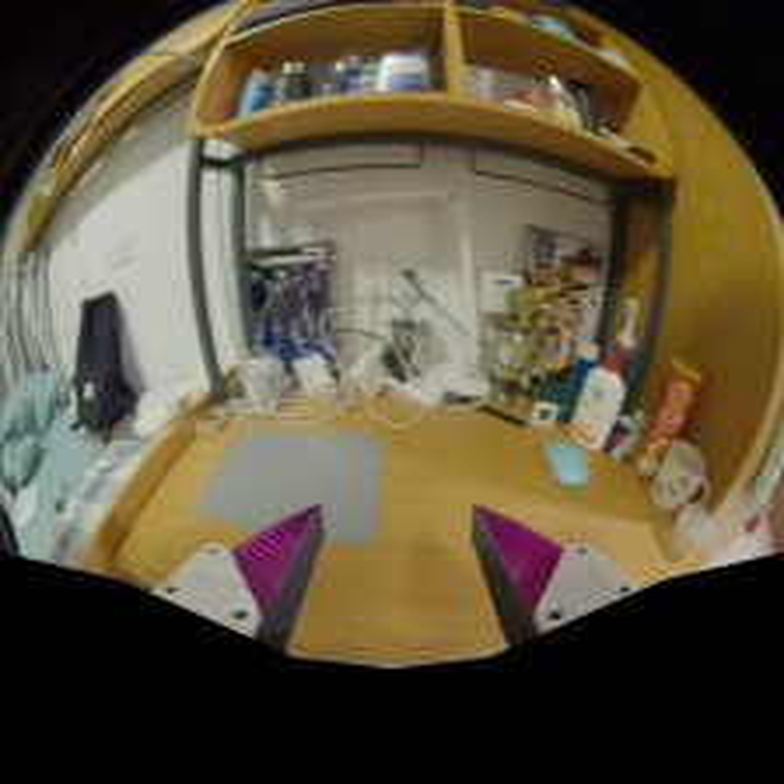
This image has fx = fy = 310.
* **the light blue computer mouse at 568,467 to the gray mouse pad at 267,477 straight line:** 18.1 inches.
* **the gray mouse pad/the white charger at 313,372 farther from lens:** The white charger.
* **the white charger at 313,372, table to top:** 2.6 inches.
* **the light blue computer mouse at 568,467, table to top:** 1.2 inches.
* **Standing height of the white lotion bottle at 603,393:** 5.9 inches.
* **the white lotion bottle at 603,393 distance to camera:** 16.6 inches.
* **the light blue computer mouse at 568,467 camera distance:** 15.8 inches.
